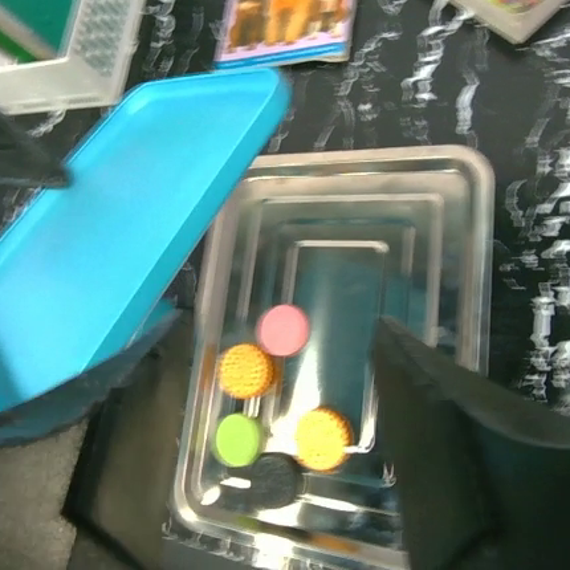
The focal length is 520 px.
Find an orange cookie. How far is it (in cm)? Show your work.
Position in the image: (247, 370)
Endpoints: (246, 343), (246, 398)
Apparent size = 398 − 343 = 55 px
Real size ≈ 4.7 cm
Depth = focal length × real size / apparent size = 520 × 4.7 / 55 = 44.4 cm
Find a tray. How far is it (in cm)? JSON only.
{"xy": [58, 294], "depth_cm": 25.0}
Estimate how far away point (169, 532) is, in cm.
46.6
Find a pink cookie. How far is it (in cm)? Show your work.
Position in the image: (283, 330)
Endpoints: (283, 305), (283, 357)
Apparent size = 357 − 305 = 52 px
Real size ≈ 4.6 cm
Depth = focal length × real size / apparent size = 520 × 4.6 / 52 = 46.0 cm
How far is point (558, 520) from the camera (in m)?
0.052
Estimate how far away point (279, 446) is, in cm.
44.5
